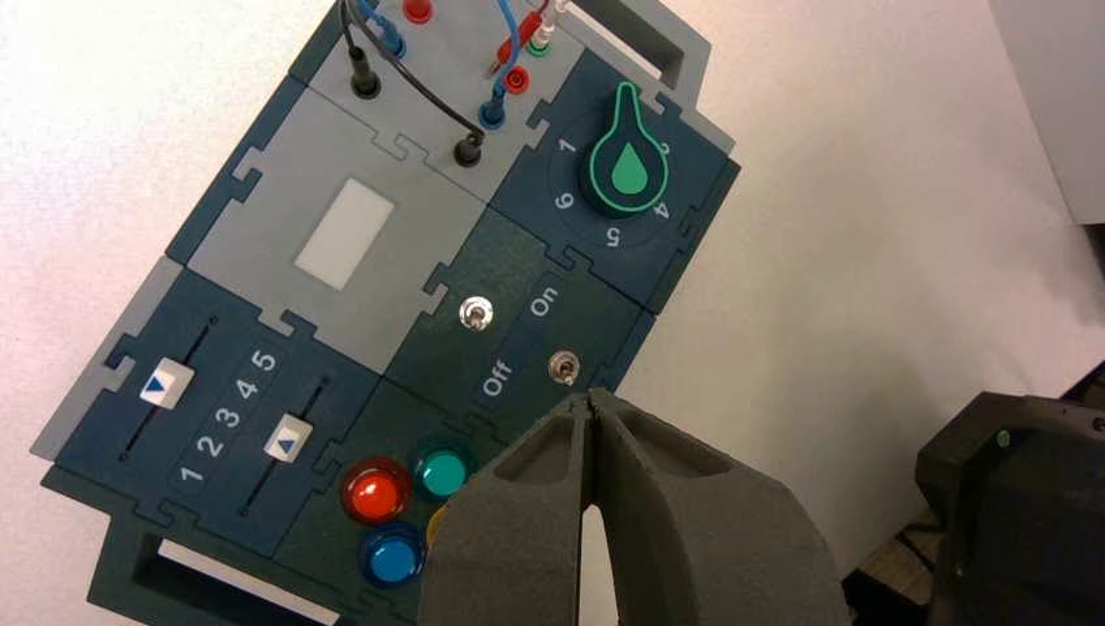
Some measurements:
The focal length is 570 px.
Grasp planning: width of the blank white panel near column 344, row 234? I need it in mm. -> 25 mm or so.
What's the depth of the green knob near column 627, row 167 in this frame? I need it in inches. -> Looks like 10.9 in.
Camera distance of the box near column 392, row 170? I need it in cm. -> The box near column 392, row 170 sits about 27.0 cm away.
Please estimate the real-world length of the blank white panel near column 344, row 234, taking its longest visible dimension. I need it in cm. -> It measures roughly 4.8 cm.
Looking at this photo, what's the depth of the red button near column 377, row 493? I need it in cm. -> 26.2 cm or so.
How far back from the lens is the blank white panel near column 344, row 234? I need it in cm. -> Looks like 26.5 cm.
